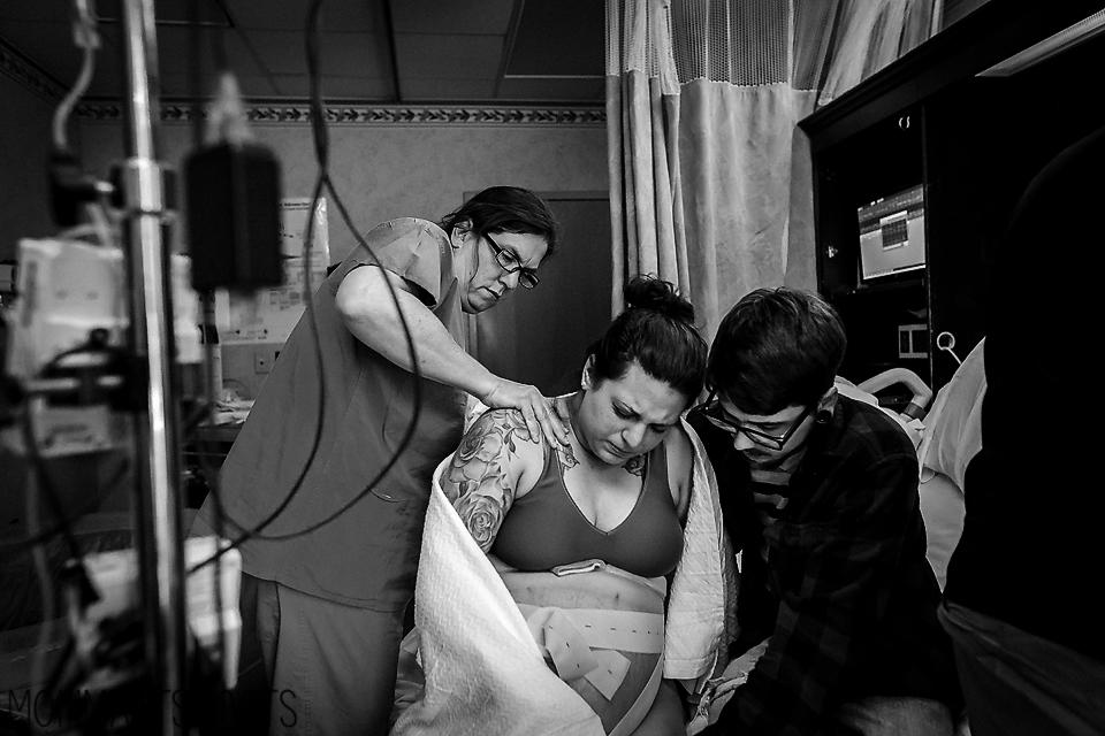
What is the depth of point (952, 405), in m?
1.587
